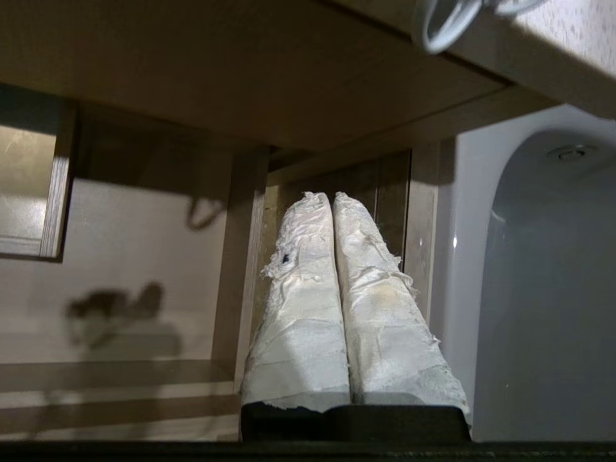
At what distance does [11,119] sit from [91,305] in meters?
0.29

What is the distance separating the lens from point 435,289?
1.668 feet

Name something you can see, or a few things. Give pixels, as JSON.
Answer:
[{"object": "white tub", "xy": [574, 289]}]

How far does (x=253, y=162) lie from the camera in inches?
24.59

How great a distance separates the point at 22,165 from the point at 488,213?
648 millimetres

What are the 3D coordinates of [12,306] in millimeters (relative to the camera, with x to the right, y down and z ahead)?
(-405, 103, 551)

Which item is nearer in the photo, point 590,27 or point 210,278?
point 590,27

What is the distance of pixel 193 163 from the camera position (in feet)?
2.23

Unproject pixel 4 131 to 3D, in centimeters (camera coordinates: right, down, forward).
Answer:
(-43.5, -14.2, 57.5)

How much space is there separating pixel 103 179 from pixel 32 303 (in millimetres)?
200

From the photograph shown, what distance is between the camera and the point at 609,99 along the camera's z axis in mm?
273

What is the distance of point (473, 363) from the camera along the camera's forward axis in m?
0.52

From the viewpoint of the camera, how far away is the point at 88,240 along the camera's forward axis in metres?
0.60

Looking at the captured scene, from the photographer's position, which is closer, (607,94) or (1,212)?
(607,94)

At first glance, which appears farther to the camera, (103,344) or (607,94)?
(103,344)

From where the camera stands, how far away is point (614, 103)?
0.912ft

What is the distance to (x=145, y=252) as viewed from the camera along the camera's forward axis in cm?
64.3

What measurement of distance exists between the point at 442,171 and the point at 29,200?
566mm
